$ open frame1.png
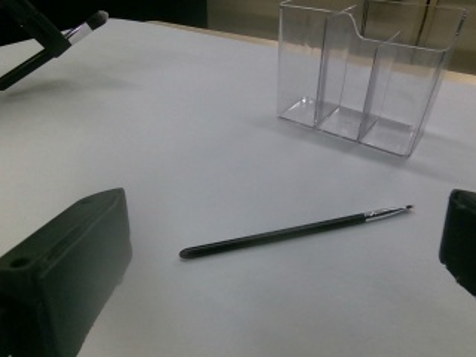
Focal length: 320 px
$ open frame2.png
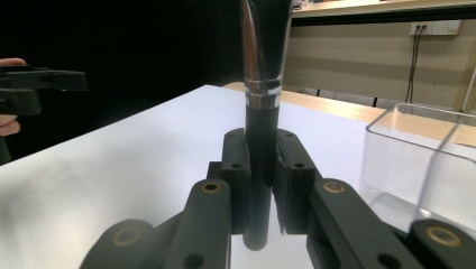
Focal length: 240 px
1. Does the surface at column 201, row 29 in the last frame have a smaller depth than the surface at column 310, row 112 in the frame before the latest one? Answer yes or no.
no
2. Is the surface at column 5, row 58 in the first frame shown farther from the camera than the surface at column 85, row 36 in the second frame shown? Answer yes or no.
no
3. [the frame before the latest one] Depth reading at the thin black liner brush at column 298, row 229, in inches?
7.7
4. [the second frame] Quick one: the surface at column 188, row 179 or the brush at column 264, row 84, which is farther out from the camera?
surface at column 188, row 179
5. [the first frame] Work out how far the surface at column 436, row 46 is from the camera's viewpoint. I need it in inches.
9.7
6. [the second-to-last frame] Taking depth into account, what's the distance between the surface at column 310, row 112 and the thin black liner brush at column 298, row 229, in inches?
5.1
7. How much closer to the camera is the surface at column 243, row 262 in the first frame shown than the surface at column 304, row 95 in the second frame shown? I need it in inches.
14.7
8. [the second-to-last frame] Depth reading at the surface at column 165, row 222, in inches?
8.4
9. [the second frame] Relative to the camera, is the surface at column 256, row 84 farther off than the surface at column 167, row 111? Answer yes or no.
no
